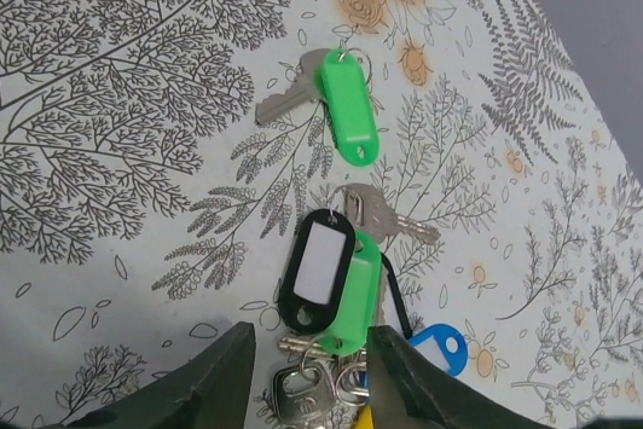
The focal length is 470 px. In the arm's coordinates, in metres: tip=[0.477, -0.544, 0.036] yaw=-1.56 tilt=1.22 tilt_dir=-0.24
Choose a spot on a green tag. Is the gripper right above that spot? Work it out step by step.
Green tag: at (342, 76)
Where the gripper would land: (279, 340)
Offset right in the image ≈ 0.020 m
Offset up in the image ≈ 0.109 m
Image right, in the arm's axes = (cos(yaw), sin(yaw)) = (cos(-1.56), sin(-1.56)) = (0.011, -1.000)
Image up, in the arm's axes = (-sin(yaw), cos(yaw)) = (1.000, 0.011)
Move = offset right · image right + offset up · image up = 0.020 · (0.011, -1.000) + 0.109 · (1.000, 0.011) = (0.109, -0.019) m
New position = tip + move = (0.477, -0.544) + (0.109, -0.019) = (0.586, -0.563) m
Distance to move = √(0.109² + (-0.019)²) = 0.111 m
Lined up (within 0.02 m)? 0.111 ≥ 0.02, so no
